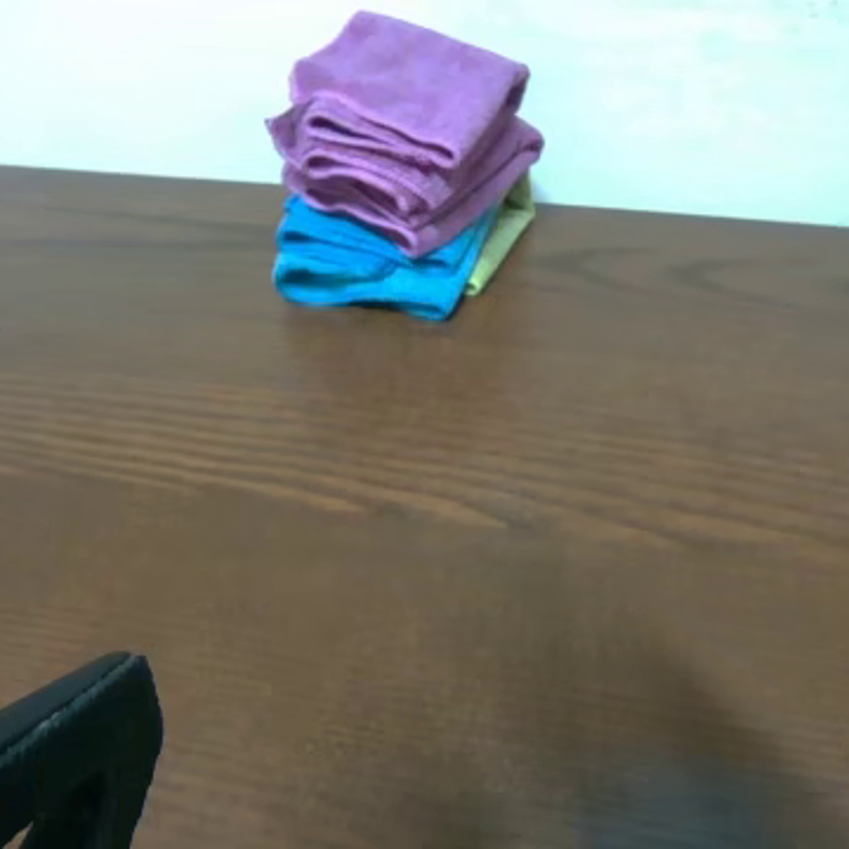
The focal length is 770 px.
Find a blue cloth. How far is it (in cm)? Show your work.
Pixel: (343, 267)
Edge pixels: (280, 253), (473, 264)
Size in pixels = √((473 − 280)² + (264 − 253)²) = 193 px
Real size ≈ 11.5 cm
Distance = focal length × real size / size in pixels = 770 × 11.5 / 193 = 45.9 cm
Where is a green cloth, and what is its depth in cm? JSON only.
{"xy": [501, 239], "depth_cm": 52.7}
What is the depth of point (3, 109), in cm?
62.7
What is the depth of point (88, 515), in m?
0.33
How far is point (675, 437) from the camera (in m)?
0.38
